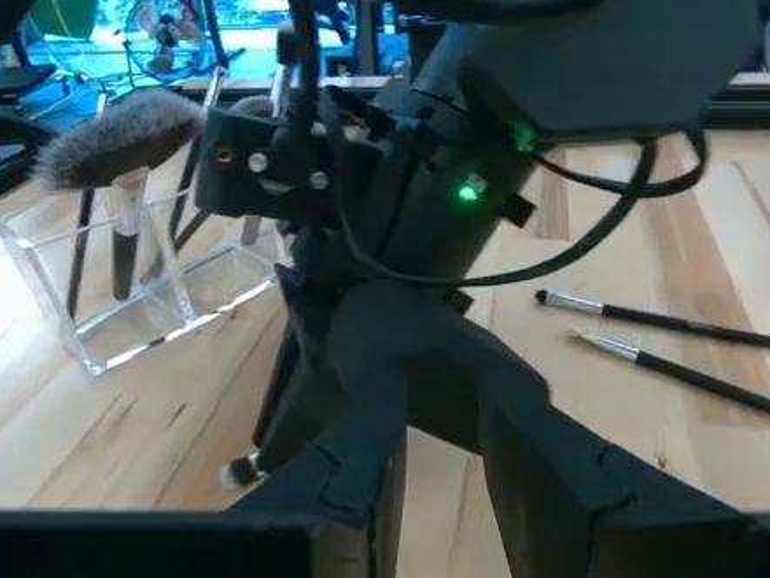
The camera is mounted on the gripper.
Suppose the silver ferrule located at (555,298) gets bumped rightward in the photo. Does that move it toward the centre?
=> no
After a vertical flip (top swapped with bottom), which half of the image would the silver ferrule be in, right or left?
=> right
